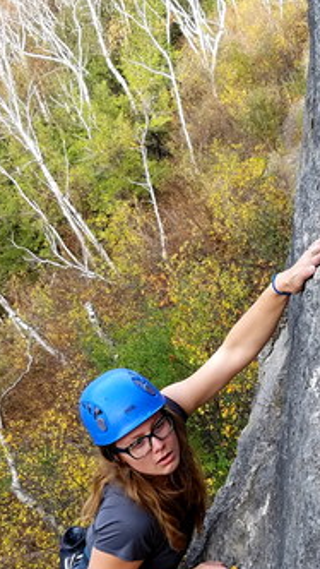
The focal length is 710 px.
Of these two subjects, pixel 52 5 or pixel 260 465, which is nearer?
pixel 260 465

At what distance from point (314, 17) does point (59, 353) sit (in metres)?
19.6

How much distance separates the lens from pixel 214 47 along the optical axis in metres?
30.9

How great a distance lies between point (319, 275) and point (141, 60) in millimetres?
32015

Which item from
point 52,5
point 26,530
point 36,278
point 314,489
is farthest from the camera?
point 52,5

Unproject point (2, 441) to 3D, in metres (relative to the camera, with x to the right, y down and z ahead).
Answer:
(-3.70, 3.73, 16.72)

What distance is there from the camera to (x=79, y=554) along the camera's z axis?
4.10m

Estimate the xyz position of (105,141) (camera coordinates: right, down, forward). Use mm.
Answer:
(-2288, -6036, 32177)

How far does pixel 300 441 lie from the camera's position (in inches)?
144

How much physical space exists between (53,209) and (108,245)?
12.9ft

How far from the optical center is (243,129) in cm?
2899

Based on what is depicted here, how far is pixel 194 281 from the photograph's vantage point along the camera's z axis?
1728 cm

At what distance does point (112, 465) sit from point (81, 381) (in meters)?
18.4

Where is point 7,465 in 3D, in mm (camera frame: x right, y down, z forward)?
(-3901, 4670, 18108)

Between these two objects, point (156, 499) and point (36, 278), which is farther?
point (36, 278)

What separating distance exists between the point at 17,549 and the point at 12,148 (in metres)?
21.1

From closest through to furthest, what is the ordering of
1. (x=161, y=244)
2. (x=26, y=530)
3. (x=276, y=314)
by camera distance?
(x=276, y=314)
(x=26, y=530)
(x=161, y=244)

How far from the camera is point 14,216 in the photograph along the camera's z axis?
33.6 meters

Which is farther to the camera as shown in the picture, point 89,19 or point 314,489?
point 89,19

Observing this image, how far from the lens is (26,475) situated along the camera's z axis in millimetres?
17652

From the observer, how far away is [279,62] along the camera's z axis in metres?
29.5

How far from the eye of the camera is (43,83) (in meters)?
38.9

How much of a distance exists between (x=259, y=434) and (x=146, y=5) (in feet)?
105
